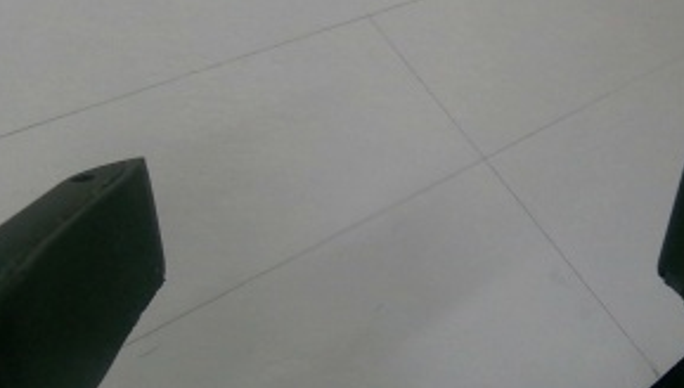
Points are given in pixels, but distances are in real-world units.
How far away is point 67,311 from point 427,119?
0.18 m

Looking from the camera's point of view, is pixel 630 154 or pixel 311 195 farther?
pixel 630 154

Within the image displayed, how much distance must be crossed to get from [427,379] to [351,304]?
3.7 cm

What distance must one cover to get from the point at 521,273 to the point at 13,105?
8.01 inches

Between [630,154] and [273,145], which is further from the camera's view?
[630,154]

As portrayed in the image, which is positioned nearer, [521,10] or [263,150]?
[263,150]

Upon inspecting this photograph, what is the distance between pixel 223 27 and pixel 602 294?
0.645 ft

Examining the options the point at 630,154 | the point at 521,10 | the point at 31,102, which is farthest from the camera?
the point at 521,10

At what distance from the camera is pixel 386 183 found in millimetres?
207

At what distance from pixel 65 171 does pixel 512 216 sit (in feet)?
0.56

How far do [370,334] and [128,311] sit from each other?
107mm

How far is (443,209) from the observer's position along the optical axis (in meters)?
0.20

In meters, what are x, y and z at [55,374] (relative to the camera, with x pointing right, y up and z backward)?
(-0.036, -0.023, -0.066)

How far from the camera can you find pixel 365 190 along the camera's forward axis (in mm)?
204

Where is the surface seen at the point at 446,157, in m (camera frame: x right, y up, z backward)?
(0.044, 0.015, -0.217)

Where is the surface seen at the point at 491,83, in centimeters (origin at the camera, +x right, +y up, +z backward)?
(7.1, 5.2, -24.1)

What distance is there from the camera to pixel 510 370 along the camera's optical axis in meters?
0.17

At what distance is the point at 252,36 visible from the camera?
23.7 cm

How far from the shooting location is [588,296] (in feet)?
0.63

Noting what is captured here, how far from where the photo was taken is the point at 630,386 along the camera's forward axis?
0.575ft

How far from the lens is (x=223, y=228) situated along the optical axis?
188 mm

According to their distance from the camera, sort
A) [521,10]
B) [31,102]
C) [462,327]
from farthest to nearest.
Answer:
[521,10], [31,102], [462,327]

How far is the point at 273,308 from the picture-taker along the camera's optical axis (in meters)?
0.17
